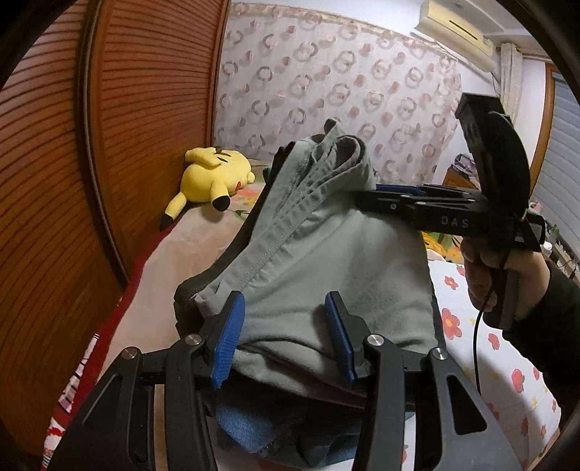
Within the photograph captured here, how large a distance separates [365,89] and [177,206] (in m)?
1.703

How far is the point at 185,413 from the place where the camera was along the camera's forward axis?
42 millimetres

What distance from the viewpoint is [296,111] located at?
5.381ft

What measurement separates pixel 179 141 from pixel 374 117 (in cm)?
160.5

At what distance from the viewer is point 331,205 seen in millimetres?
159

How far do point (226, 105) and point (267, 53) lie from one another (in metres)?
0.595

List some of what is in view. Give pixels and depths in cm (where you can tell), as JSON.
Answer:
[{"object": "grey-green pants", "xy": [326, 260], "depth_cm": 13.2}, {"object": "strawberry-print sheet", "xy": [508, 366]}, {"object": "yellow plush toy", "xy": [214, 173], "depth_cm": 77.6}]

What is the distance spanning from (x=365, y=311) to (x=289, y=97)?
192.4cm

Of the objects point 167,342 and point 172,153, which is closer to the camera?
point 167,342

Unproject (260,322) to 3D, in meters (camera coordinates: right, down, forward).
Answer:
(-0.011, 0.036, 0.102)

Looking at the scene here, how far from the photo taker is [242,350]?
9.5 cm

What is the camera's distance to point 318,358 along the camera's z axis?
8.7 centimetres

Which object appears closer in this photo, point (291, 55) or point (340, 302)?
point (340, 302)

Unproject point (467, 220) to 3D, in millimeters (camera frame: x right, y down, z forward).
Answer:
(127, -17, 117)

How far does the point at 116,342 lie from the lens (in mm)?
344

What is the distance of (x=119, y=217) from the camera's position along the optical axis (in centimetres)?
49.8

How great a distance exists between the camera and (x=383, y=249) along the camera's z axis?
0.136 m

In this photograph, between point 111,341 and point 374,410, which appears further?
point 111,341
